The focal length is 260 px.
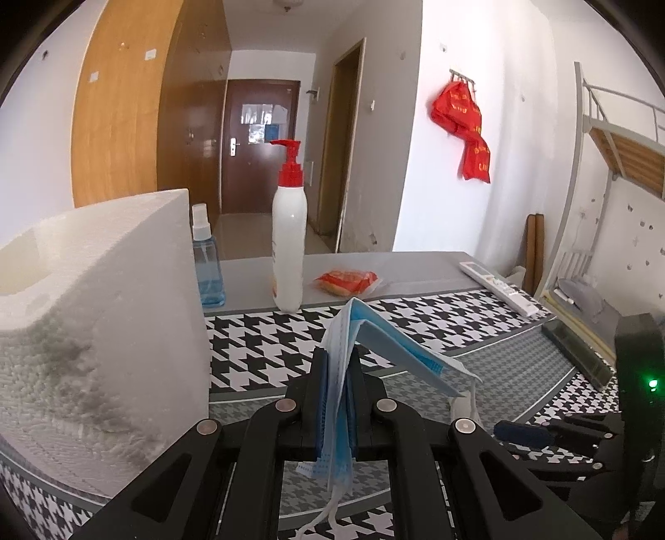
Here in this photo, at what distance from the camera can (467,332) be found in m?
0.306

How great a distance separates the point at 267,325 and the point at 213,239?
12.2 centimetres

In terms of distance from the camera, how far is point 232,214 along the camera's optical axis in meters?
3.413

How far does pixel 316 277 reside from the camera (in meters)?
0.394

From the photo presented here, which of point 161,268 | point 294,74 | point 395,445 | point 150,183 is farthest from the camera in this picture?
point 294,74

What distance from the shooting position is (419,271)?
45.7cm

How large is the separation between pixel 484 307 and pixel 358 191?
1.610 meters

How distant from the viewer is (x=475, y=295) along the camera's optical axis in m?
0.400

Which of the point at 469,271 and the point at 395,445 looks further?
the point at 469,271

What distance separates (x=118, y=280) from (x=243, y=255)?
231.9 cm

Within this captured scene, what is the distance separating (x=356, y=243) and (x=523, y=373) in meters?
1.729

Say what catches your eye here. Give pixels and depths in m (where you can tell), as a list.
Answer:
- folded blue face mask [395,341]: 0.120 m
- white foam block [96,299]

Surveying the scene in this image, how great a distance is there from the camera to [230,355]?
23.6cm

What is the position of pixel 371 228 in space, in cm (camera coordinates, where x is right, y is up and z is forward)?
(24.7, 40.3, 166.0)

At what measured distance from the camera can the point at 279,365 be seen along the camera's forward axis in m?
0.235

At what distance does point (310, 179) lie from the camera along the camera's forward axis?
9.980 feet

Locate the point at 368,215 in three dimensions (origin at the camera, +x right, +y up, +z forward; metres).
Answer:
(0.229, 0.498, 1.677)

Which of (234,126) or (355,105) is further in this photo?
(234,126)
